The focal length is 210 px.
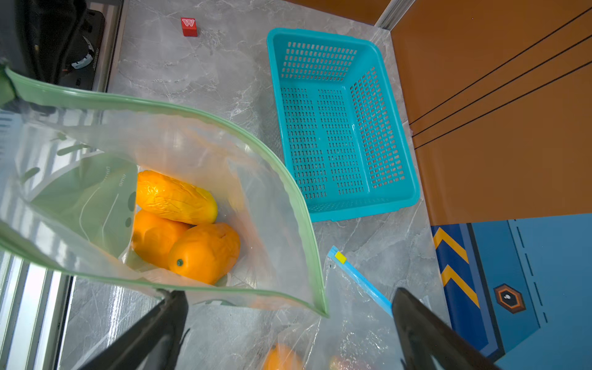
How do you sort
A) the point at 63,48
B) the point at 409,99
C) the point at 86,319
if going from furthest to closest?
the point at 409,99
the point at 86,319
the point at 63,48

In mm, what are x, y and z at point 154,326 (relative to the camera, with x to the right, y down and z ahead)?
(-48, 48, 74)

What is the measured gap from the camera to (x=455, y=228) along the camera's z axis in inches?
19.22

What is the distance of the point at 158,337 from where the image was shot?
0.08m

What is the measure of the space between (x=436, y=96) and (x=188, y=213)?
625 mm

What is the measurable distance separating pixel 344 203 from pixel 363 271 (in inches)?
5.69

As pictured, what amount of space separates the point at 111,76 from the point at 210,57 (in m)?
0.19

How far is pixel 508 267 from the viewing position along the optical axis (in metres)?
0.40

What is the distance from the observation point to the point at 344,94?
0.54 metres

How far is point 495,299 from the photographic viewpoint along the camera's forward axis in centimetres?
41.5

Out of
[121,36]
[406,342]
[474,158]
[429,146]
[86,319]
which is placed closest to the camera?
[406,342]

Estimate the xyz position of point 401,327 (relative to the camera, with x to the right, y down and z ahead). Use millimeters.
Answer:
(48, 58, 88)

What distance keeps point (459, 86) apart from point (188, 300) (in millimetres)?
697

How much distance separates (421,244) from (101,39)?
801 mm

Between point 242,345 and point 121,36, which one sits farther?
point 121,36

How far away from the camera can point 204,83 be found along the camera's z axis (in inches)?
17.48

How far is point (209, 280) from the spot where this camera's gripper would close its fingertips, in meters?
0.18

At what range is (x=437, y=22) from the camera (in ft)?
1.75

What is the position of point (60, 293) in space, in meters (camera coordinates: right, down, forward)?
(-0.336, 0.154, 0.304)

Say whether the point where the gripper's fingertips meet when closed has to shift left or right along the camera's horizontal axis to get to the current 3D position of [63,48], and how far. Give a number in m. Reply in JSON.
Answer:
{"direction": "left", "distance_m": 0.147}

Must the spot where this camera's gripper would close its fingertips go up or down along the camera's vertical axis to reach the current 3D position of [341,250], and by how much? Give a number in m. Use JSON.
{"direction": "down", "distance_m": 0.087}

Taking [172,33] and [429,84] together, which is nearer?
[172,33]

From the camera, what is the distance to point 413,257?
0.48m

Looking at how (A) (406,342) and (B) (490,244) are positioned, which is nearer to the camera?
(A) (406,342)

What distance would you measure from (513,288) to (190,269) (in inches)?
22.14

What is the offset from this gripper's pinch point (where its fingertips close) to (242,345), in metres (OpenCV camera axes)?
(-0.079, 0.207, 0.253)

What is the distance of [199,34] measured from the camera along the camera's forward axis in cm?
46.9
